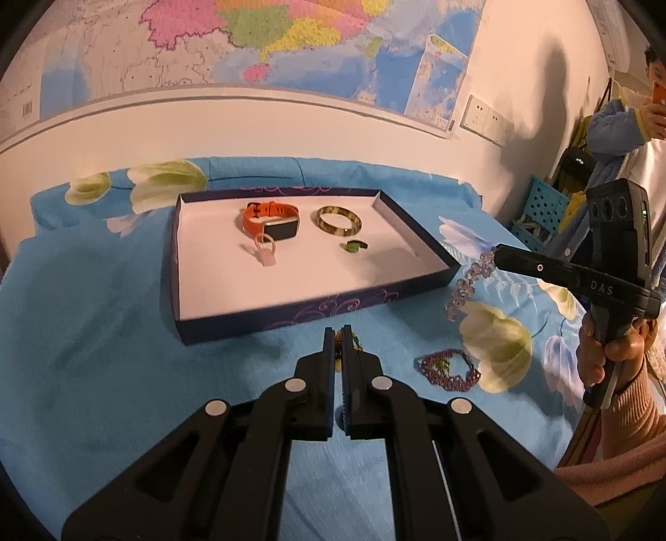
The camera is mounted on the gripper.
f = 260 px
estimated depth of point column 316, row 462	0.125 metres.
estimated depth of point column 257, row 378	0.161 metres.
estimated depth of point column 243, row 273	0.230 metres.
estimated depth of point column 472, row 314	0.265 metres.
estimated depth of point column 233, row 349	0.173 metres.
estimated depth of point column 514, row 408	0.176 metres.
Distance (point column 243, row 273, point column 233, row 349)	0.081 metres.
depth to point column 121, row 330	0.146 metres.
